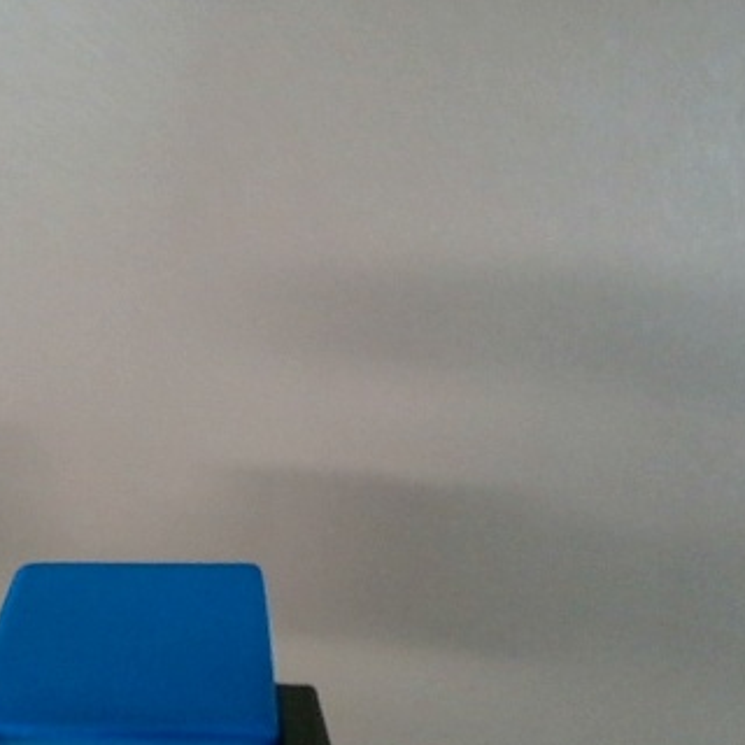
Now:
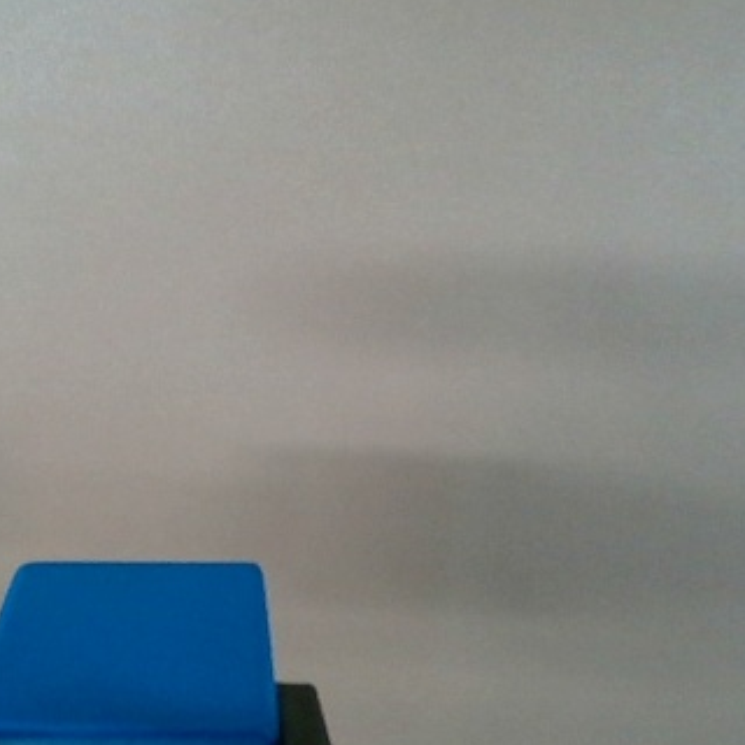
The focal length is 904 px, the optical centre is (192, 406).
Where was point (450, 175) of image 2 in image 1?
[124, 161]
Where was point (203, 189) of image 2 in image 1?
out of view
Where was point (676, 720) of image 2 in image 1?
out of view
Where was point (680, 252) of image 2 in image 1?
[371, 265]
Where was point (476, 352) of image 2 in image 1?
[154, 359]
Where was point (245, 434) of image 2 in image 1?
out of view
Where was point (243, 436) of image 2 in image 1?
out of view
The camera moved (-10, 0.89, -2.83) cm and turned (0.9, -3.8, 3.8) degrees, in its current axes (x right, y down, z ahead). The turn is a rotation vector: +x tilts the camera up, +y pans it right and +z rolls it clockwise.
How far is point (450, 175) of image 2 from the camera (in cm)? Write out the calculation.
Match in image 1: (124, 161)
Lens distortion: small
With the camera's turn undone = (124, 161) rotated by (-0.9, 3.8, -3.8) degrees = (169, 180)
Disparity in x = 169 − 450 = -281 px
Pixels from centre = 169 − 192 = -23 px
Depth = (focal length × move right − pixels from centre × move ahead) / disparity = (904 × (-10) − (-23) × (-2.83)) / (-281) = (-9040 − 65.09) / (-281) = -9105.09 / (-281) = 32.4 cm
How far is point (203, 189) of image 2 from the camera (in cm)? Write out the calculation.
Match in image 1: out of view, so can't triangulate
Depth by eye ≈ 33.2 cm
